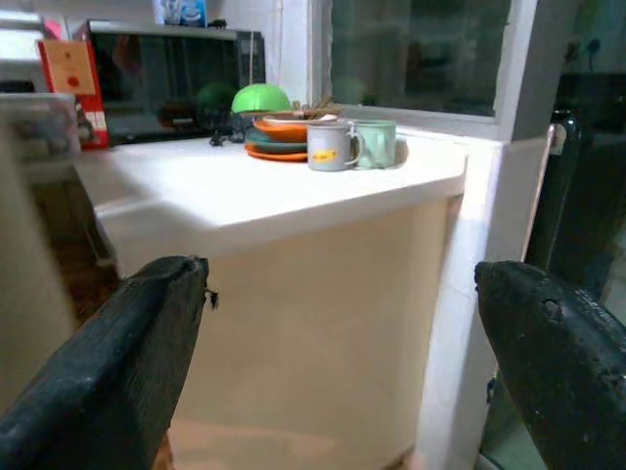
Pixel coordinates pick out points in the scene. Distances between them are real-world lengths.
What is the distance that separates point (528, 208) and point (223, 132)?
2.436 ft

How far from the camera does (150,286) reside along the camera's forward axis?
7.4 centimetres

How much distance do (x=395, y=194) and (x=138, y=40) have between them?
2.326 feet

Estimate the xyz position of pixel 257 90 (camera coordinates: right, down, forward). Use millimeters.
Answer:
(-127, -313, 881)

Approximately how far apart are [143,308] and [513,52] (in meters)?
0.674

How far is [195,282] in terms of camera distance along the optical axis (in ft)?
0.298

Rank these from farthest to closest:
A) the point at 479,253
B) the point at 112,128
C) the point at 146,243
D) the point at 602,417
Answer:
the point at 112,128
the point at 479,253
the point at 146,243
the point at 602,417

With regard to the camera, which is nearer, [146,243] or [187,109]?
[146,243]

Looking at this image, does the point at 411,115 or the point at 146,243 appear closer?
the point at 146,243

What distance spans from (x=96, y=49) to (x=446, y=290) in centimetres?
88.1

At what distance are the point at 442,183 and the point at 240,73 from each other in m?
0.657

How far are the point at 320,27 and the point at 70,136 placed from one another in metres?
0.573

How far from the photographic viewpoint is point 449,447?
0.846 m

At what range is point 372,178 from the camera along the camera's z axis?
63.6 cm

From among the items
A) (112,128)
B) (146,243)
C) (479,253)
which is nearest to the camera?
(146,243)

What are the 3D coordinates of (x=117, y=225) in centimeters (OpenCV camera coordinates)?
(-21.8, -0.7, 43.9)

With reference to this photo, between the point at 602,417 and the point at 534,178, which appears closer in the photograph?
the point at 602,417

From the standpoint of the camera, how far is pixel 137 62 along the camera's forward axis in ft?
2.977

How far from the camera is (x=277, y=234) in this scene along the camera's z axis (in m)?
0.489

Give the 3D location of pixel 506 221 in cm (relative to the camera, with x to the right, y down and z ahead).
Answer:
(33.6, -1.8, 70.1)

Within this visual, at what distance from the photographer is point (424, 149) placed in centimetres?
73.4

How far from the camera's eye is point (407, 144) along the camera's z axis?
75.8 centimetres

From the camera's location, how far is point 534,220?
0.762 meters
